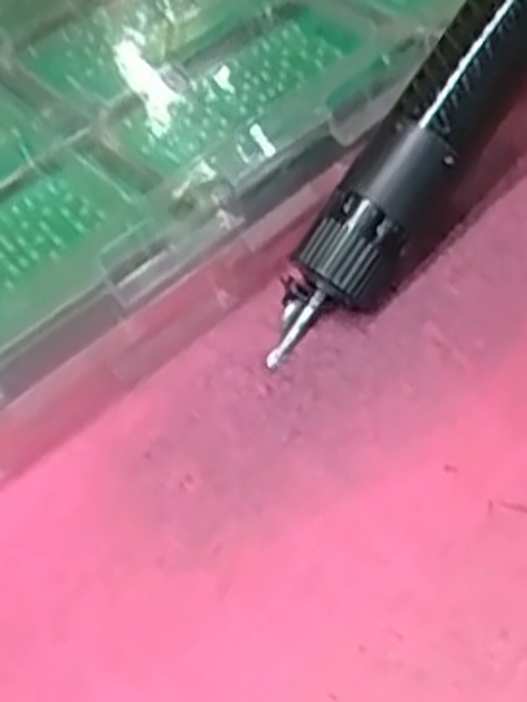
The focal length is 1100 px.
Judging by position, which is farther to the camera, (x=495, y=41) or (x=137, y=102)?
(x=137, y=102)

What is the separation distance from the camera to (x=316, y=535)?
342mm

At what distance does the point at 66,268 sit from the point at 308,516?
12.8 centimetres

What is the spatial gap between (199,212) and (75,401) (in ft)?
0.263

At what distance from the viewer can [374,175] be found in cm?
37.9

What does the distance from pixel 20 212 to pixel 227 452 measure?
0.123 meters

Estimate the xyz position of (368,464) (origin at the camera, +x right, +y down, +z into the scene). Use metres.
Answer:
(0.034, 0.037, 0.356)

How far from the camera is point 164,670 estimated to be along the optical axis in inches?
12.78

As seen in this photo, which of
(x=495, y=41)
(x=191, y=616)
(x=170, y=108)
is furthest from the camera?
(x=170, y=108)

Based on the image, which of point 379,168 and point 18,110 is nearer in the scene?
point 379,168

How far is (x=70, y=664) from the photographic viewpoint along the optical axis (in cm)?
33.1

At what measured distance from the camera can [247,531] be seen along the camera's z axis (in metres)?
0.348

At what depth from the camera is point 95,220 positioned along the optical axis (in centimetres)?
40.8

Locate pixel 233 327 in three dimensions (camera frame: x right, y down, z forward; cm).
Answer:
(-1.0, -0.8, 39.9)

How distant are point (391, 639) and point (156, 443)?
107 millimetres

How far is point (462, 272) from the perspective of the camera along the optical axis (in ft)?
1.303

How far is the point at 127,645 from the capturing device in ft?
1.087

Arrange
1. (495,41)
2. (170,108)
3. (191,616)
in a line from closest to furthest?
1. (191,616)
2. (495,41)
3. (170,108)

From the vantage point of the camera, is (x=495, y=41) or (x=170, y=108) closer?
(x=495, y=41)

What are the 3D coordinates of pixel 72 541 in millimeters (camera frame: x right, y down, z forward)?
(-61, 61, 356)

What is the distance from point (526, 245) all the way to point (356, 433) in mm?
100

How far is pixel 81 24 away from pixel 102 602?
26.1 cm

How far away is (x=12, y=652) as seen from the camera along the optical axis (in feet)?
1.104
